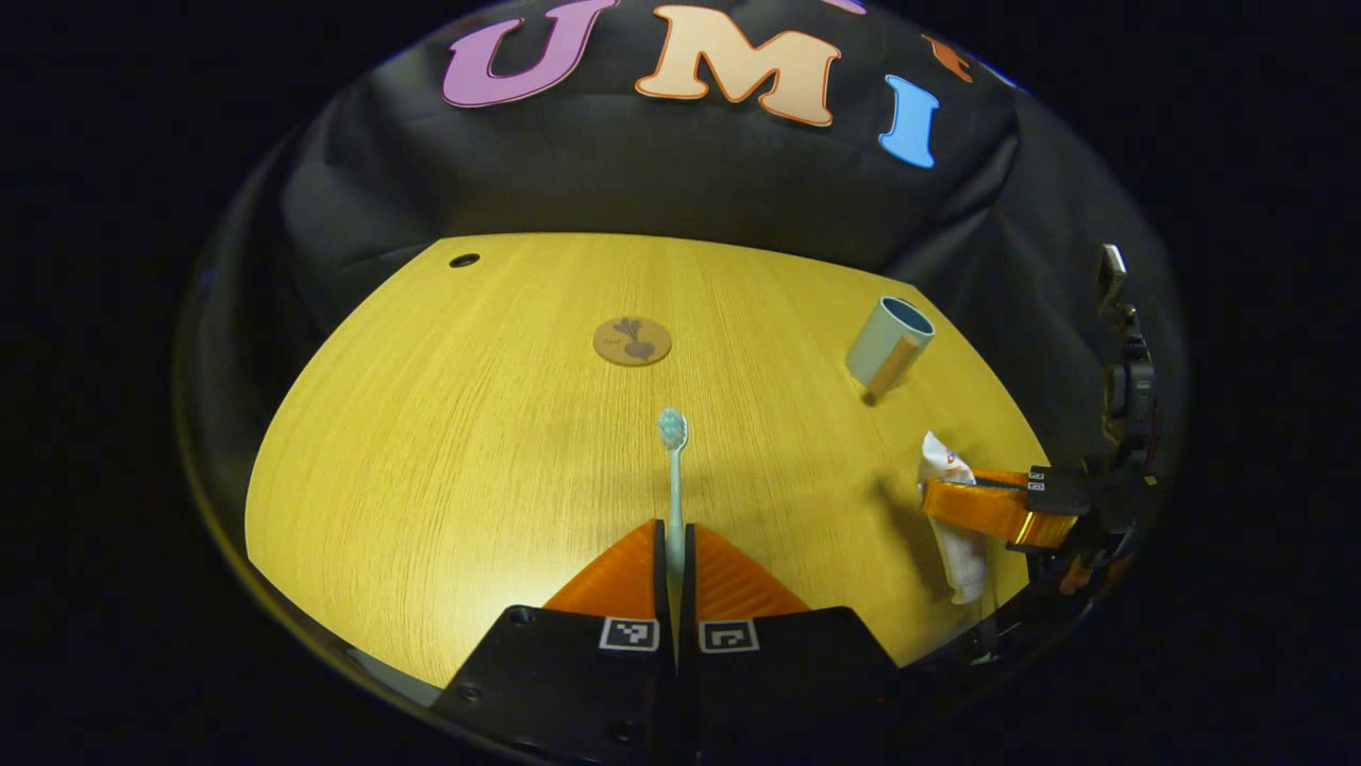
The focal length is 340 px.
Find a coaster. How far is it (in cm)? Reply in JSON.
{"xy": [631, 342], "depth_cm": 34.6}
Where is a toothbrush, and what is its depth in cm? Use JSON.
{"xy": [673, 429], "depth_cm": 16.9}
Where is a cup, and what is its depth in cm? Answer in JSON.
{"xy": [895, 333], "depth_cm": 29.4}
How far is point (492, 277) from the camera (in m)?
0.42
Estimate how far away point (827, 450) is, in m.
0.28
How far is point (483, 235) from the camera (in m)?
0.51
